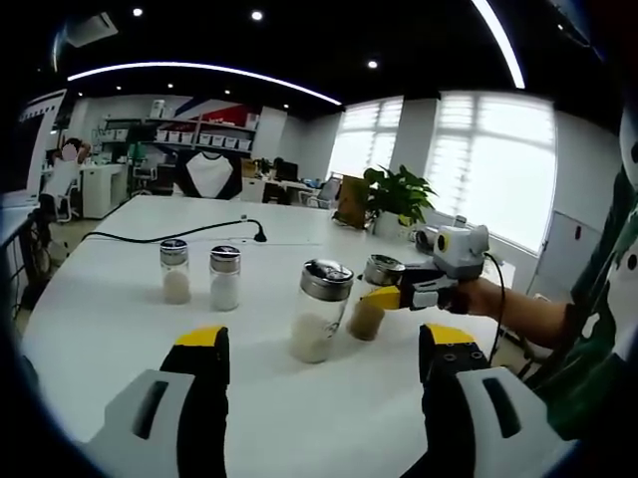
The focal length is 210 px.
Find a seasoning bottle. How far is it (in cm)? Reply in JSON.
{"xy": [326, 281], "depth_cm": 19.1}
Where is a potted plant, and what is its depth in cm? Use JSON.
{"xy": [397, 198], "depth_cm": 91.7}
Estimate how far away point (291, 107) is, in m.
4.613
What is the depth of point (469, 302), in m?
0.238
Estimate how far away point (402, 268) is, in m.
0.267
